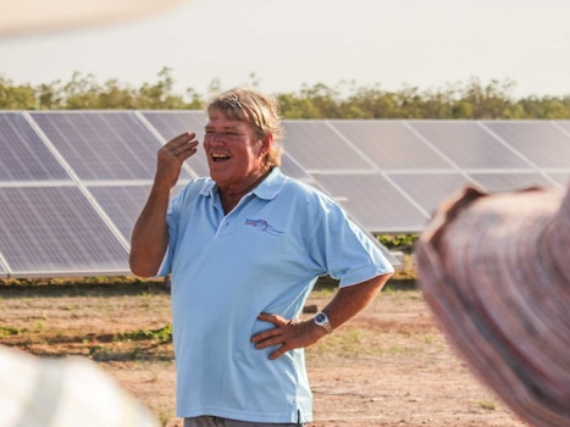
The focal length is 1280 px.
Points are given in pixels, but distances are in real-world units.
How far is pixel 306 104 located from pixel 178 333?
26329 millimetres

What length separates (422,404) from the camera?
9453 millimetres

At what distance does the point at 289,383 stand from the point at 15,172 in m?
9.26

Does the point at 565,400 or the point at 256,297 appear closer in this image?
the point at 565,400

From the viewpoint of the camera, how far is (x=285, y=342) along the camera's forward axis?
493cm

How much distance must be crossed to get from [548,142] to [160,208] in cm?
1550

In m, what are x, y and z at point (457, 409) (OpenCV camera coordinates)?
(1.25, 1.42, 9.38)

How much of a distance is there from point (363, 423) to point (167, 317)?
13.7 ft

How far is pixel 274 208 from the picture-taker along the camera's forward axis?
513 cm

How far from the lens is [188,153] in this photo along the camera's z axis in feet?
18.7

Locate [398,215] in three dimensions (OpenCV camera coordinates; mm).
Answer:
(1351, 21, 15300)

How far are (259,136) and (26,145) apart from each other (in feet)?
30.9

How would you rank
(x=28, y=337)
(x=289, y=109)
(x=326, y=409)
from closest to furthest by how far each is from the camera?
(x=326, y=409) → (x=28, y=337) → (x=289, y=109)

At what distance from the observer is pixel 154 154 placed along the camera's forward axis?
14.1 metres

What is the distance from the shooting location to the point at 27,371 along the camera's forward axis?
1.31m

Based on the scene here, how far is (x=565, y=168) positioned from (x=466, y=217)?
57.6ft

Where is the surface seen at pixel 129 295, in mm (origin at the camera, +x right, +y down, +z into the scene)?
(-1720, 914, 14263)

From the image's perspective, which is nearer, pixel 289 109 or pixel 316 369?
pixel 316 369

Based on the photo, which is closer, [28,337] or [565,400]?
[565,400]

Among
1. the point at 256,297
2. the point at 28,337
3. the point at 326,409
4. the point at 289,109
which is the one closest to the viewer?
the point at 256,297

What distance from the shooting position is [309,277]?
5.14 m

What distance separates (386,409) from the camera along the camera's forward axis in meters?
9.19

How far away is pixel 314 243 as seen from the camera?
5101mm
